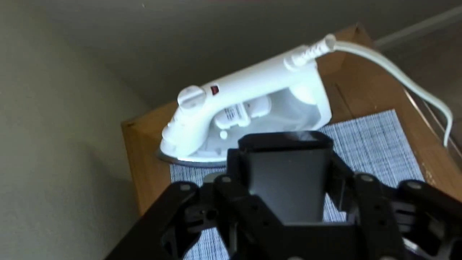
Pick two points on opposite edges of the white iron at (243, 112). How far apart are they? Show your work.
Real size ~ 21.7 cm
Opposite edges: (161, 142), (322, 84)
Apparent size = sqrt((322 - 161)**2 + (142 - 84)**2) = 171 px
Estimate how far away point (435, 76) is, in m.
1.062
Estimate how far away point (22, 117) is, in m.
0.355
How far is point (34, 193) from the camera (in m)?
0.324
